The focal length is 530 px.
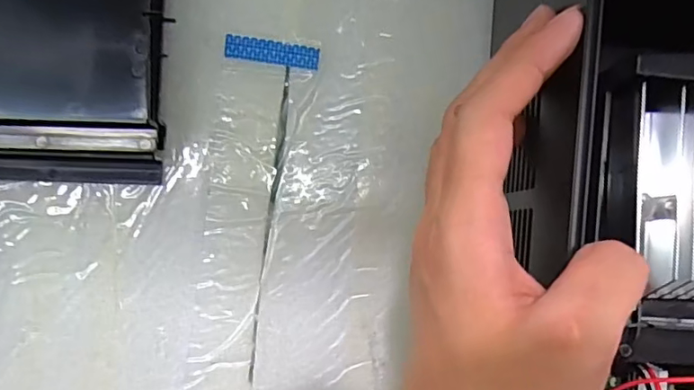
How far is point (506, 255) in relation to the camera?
15.3cm

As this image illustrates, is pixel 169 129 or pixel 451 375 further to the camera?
pixel 169 129

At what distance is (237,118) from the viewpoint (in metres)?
0.288

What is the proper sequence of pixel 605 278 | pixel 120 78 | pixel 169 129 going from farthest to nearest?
pixel 169 129 → pixel 120 78 → pixel 605 278

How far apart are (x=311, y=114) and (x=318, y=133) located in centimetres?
1.1

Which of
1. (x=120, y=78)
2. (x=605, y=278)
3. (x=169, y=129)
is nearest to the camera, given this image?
(x=605, y=278)

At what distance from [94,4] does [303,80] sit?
10.3 centimetres

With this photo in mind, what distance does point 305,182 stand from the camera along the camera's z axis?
0.945 ft

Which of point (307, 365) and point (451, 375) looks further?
point (307, 365)

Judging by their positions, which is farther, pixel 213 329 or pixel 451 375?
pixel 213 329

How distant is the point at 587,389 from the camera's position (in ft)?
0.446

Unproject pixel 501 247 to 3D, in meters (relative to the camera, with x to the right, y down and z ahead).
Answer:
(0.045, 0.015, 0.152)

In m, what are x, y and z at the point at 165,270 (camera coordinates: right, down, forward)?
(-0.095, 0.040, 0.280)

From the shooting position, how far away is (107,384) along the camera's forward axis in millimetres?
278

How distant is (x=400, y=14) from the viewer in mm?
294

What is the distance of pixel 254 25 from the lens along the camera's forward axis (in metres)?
0.291

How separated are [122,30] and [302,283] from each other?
0.150 metres

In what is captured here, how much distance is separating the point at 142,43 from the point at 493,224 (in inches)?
7.45

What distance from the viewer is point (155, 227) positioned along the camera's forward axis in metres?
0.282

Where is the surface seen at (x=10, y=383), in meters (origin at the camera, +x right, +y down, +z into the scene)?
(-0.173, 0.097, 0.274)

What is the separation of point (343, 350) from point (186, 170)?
12.7 centimetres

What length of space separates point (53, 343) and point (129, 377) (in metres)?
0.043

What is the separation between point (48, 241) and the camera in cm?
27.9
